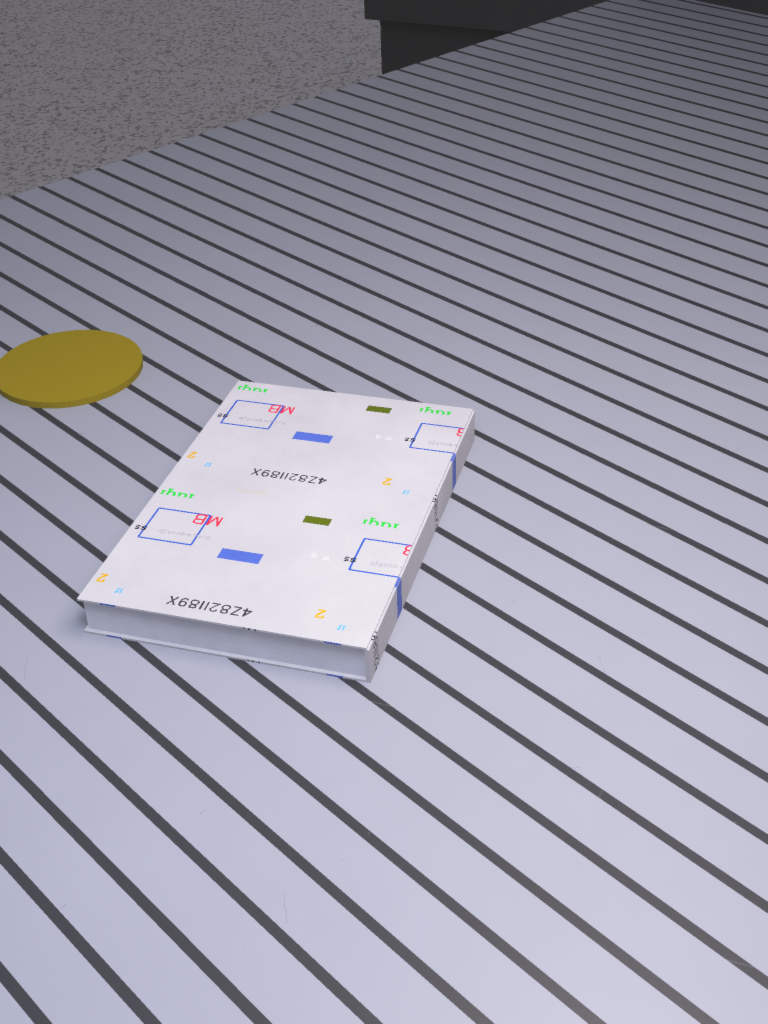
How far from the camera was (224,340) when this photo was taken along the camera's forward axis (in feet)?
2.603

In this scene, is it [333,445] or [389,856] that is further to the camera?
[333,445]

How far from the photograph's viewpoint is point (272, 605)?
55.9 centimetres

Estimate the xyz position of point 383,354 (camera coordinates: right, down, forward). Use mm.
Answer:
(0, -92, 773)

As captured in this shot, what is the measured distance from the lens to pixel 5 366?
2.517 feet

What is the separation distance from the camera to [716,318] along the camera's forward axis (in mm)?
796

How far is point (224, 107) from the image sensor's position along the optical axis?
10.947ft

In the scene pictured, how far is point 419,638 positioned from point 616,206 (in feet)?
1.588

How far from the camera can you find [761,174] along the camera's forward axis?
3.208 ft

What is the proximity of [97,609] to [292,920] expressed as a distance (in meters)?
0.180

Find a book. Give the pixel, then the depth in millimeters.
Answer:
[287, 530], 602 millimeters

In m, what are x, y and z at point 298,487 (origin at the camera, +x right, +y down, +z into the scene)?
(-0.041, -0.012, 0.630)

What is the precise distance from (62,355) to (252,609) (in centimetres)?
28.9

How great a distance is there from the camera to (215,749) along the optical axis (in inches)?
20.39

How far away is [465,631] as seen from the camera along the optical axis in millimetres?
570

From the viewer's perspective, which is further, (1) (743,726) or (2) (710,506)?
(2) (710,506)

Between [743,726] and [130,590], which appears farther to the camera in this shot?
[130,590]

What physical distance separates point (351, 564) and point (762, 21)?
95.8cm
